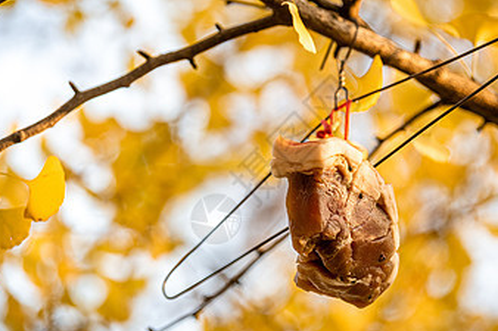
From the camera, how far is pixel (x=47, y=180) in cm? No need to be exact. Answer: The camera sees pixel (x=47, y=180) at a depth of 75 cm.
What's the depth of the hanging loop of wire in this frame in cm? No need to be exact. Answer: The hanging loop of wire has a depth from the camera of 80 cm.
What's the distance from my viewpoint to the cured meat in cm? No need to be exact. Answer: From the lens, the cured meat is about 72 cm away.
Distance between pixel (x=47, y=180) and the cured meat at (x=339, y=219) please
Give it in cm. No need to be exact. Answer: The straight-line distance between pixel (x=47, y=180) and the cured meat at (x=339, y=219) is 24 cm.
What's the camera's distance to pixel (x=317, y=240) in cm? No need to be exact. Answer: From the viewpoint of this photo, pixel (x=317, y=240) is 72 cm away.
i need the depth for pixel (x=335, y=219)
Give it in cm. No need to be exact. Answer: The distance between the camera and pixel (x=335, y=219) comes out to 72 cm.
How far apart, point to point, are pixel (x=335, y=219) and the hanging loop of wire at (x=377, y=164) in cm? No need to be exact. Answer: distance from pixel (x=335, y=219) to the hanging loop of wire at (x=377, y=164) is roughly 10 cm
